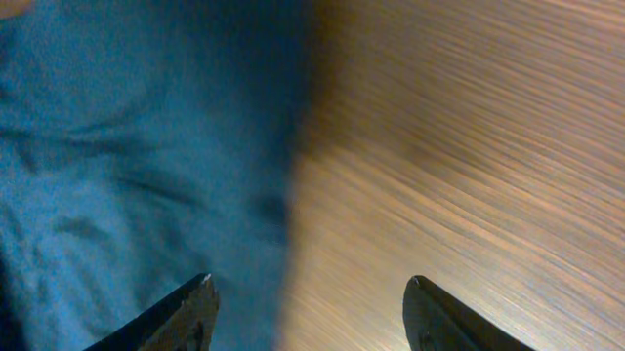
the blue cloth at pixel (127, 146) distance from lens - 18.5 centimetres
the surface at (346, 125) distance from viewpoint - 15.8 centimetres
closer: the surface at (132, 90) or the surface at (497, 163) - the surface at (497, 163)
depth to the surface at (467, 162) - 13.9 centimetres
